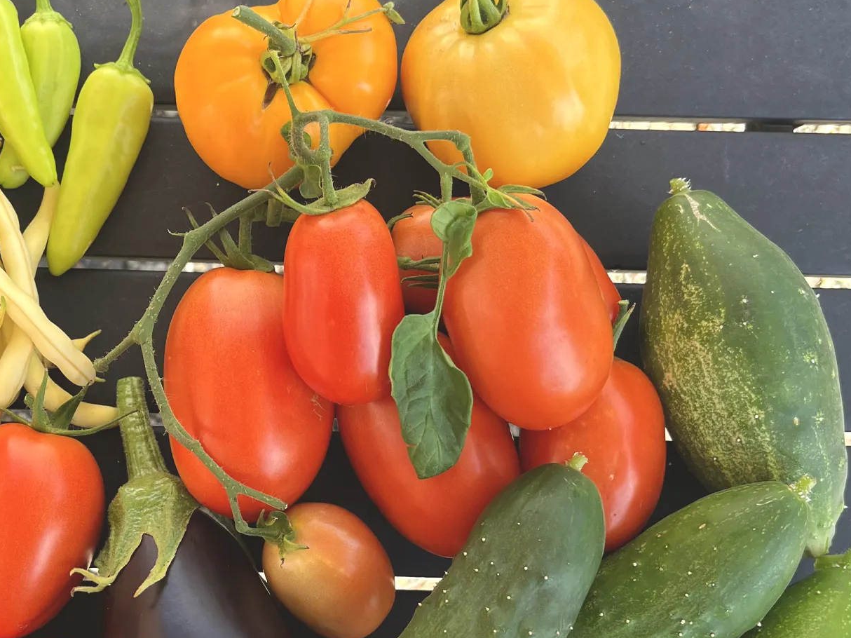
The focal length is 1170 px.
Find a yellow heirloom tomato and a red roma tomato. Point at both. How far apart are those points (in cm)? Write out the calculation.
Yellow heirloom tomato: pixel (515, 76), depth ≈ 41.9 cm
Red roma tomato: pixel (242, 391), depth ≈ 40.5 cm
Gap across the image ≈ 14.8 cm
Depth gap = 41.9 - 40.5 = 1.4 cm
Total distance = sqrt(gap across the image^2 + depth gap^2) = sqrt(14.8^2 + 1.4^2) = 14.9 cm
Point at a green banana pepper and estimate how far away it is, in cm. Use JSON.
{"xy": [100, 148], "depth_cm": 47.4}
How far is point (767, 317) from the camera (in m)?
0.418
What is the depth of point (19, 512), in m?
0.423
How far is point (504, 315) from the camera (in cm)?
38.3
